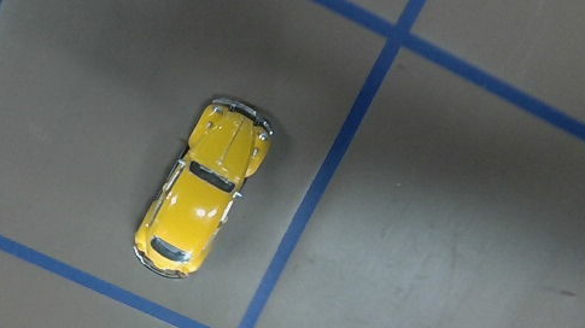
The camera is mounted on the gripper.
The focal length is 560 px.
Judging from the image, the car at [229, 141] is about 5 inches long.
